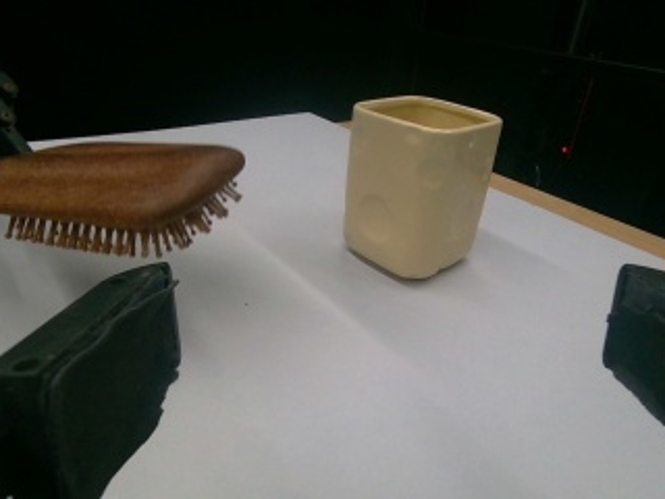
### Estimate the true distance between pixel column 341, row 348 and pixel column 364, row 354. Tell me briefly.
roughly 13 mm

### Camera-to-pixel column 57, row 186 range? Tell me briefly.
I'd say 223 mm.

### Compared with pixel column 360, row 50, is pixel column 296, row 273 closer to the camera?
yes

### How far does pixel column 364, row 354 lie from the point of view of this shot? Tell me briefly.
Roughly 250 mm from the viewpoint.

### which one is more distant pixel column 341, row 348 or pixel column 545, row 138
Tell me briefly.
Pixel column 545, row 138 sits farther back.

### What's the distance from my viewpoint to pixel column 618, row 437? Tell me briefly.
208 mm or so.

